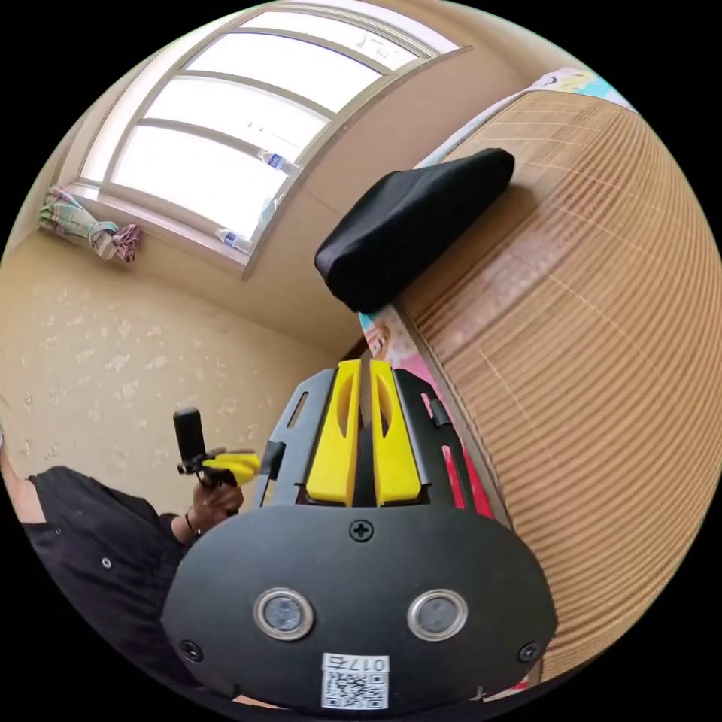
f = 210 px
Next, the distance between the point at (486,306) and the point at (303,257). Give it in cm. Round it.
That's roughly 100 cm.

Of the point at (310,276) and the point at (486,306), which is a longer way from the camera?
The point at (310,276) is the farther one.

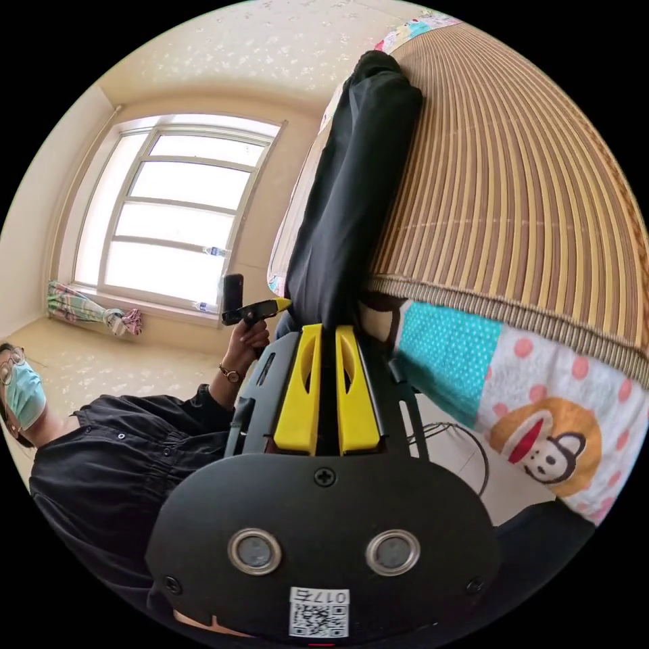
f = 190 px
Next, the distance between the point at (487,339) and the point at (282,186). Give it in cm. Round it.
That's roughly 161 cm.

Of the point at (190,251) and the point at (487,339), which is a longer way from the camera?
The point at (190,251) is the farther one.

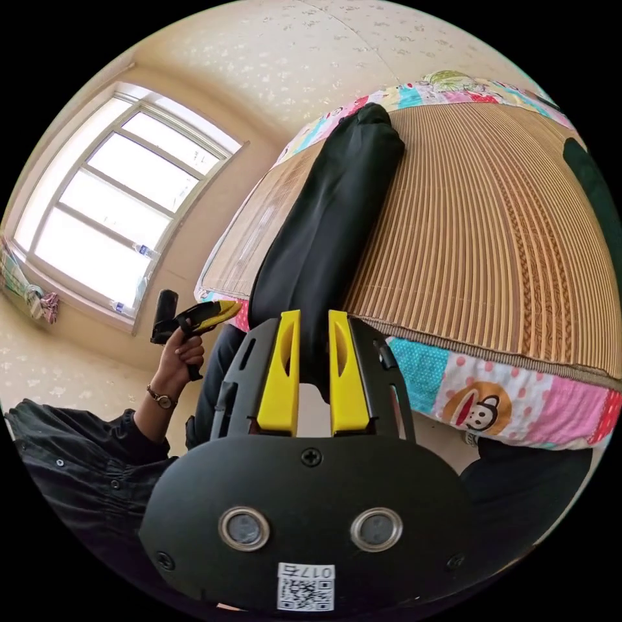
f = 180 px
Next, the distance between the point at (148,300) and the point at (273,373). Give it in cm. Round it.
That's roughly 148 cm.

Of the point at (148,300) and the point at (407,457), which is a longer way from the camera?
The point at (148,300) is the farther one.

